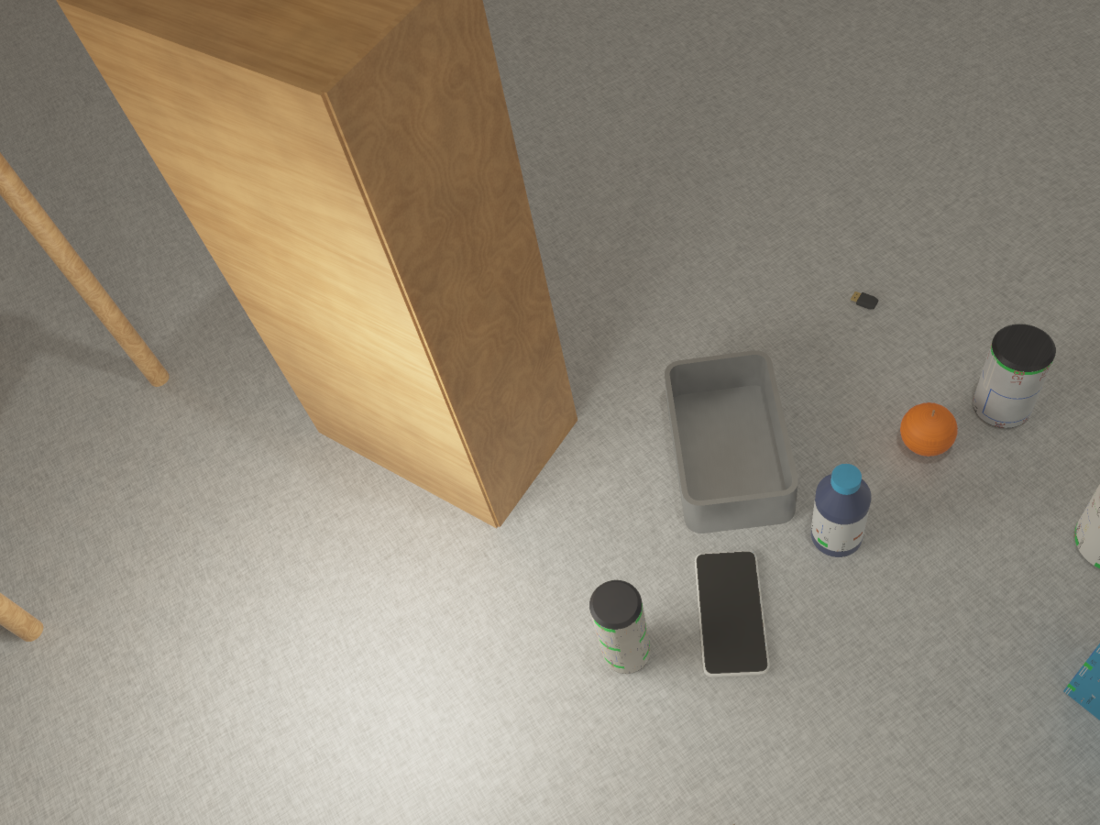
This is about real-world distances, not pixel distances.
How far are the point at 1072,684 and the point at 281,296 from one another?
883mm

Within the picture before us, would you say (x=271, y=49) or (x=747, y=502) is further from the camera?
(x=747, y=502)

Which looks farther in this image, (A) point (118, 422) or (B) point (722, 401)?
(A) point (118, 422)

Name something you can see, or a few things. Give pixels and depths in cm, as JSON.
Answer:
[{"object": "bin", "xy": [731, 443], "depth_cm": 127.8}, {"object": "can", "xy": [621, 626], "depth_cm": 103.2}]

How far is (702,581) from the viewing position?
117.8cm

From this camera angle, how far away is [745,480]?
124.6cm

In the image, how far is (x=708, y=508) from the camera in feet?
3.839

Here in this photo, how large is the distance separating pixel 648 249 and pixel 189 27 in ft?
2.613

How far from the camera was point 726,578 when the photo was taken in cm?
117.5

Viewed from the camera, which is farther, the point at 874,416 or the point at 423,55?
the point at 874,416

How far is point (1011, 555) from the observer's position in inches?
45.30

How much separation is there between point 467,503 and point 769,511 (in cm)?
35.3

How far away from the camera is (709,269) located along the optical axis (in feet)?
4.722

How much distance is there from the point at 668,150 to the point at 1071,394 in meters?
0.667

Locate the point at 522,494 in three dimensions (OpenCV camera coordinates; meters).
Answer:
(-0.033, 0.100, 1.282)

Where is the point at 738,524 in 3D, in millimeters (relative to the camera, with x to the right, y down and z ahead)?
(217, 129, 1207)

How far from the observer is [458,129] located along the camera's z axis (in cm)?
87.5

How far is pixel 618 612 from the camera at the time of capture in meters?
1.037
